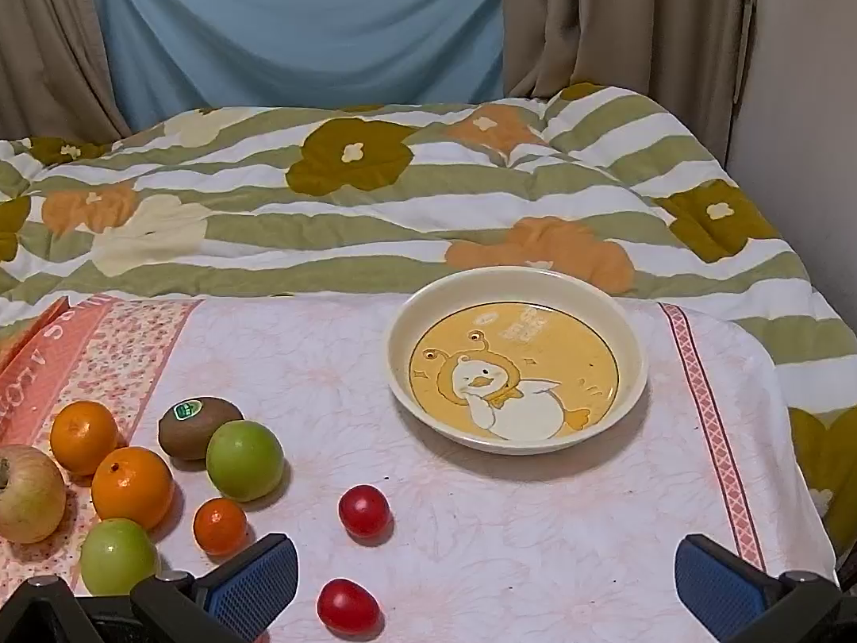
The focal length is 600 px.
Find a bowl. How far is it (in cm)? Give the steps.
Location: (514, 360)
Edge pixels: (386, 360), (645, 360)
Size in pixels = 645 − 386 = 259 px
True size ≈ 19.5 cm
Distance = focal length × true size ÷ size in pixels = 600 × 19.5 ÷ 259 = 45.2 cm
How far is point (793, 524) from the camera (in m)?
0.34
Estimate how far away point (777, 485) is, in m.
0.38
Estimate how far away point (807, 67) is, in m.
1.00
